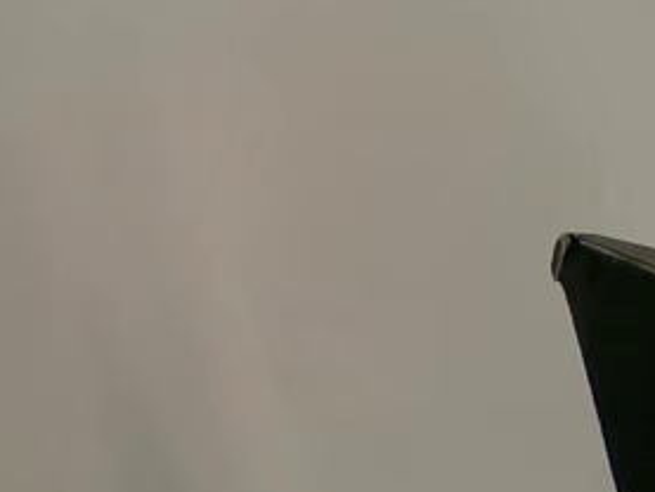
Operator: Which of the surface at (228, 393) and the surface at (632, 441) is at the front, depth-wise?
Robot: The surface at (632, 441)
Operator: Next: depth of the surface at (209, 419) minus depth of the surface at (568, 285).
Robot: 3.1 inches
Operator: Give me the depth of the surface at (206, 486).
Robot: 7.0 inches
Operator: Are the camera and the surface at (263, 434) separated by more than 4 inches?
Robot: Yes
Operator: What's the depth of the surface at (187, 474) in this frame?
Robot: 7.0 inches
Operator: Judging from the image, how far is the surface at (187, 474) from the surface at (263, 434)?
Robot: 0.7 inches
